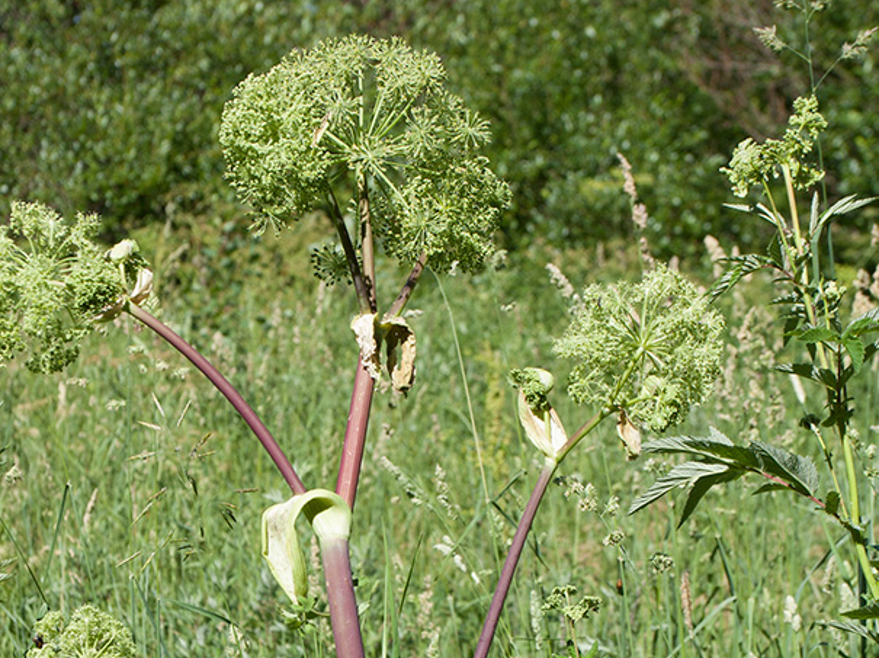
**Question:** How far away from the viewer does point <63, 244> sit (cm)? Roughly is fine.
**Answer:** about 104cm

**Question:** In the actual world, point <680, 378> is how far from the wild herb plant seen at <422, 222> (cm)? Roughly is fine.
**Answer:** about 19cm

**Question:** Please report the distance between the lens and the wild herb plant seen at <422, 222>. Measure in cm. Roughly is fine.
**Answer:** about 101cm

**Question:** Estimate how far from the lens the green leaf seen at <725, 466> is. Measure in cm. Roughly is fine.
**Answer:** about 102cm

